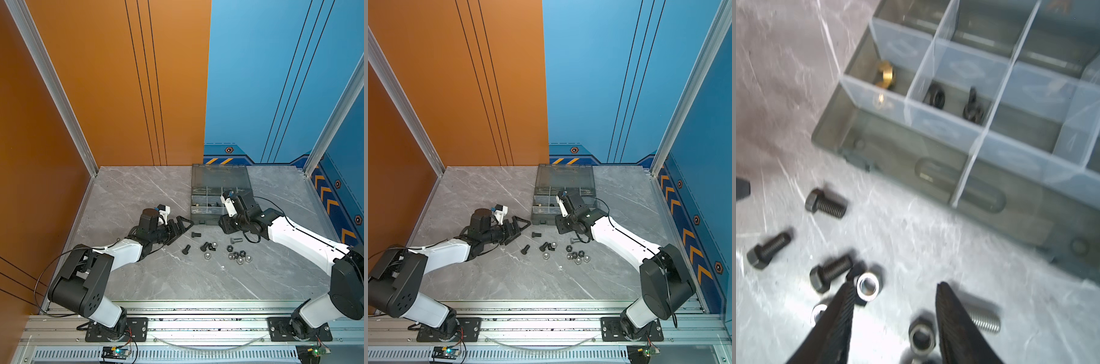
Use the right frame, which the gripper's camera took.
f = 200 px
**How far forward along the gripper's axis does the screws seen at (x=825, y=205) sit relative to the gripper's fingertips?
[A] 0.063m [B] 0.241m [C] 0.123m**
C

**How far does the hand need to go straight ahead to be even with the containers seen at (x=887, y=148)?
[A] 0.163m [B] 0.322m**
A

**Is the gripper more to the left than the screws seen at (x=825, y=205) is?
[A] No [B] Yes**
A

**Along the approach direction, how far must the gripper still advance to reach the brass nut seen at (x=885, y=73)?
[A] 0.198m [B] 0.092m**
A

